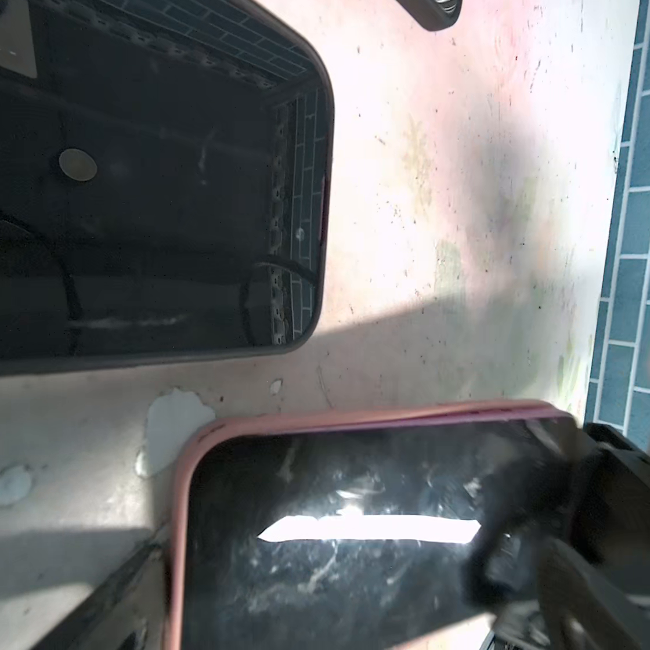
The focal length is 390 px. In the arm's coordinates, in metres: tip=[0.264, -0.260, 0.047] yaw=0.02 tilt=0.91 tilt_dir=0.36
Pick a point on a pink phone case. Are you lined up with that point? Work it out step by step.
Pink phone case: pixel (257, 426)
Spot straight below the gripper: (294, 528)
Gap right in the picture ≈ -0.004 m
Gap up in the picture ≈ 0.027 m
Picture right, in the arm's axes = (cos(yaw), sin(yaw)) = (cos(0.02), sin(0.02)) = (1.000, 0.020)
Picture up, in the arm's axes = (-sin(yaw), cos(yaw)) = (-0.020, 1.000)
Move = gap right × picture right + gap up × picture up = -0.004 × (1.000, 0.020) + 0.027 × (-0.020, 1.000) = (-0.005, 0.027) m
New position = tip + move = (0.264, -0.260) + (-0.005, 0.027) = (0.259, -0.233) m
Length of the move = √((-0.005)² + 0.027²) = 0.027 m
Lined up (within 0.02 m)? 0.027 ≥ 0.02, so no
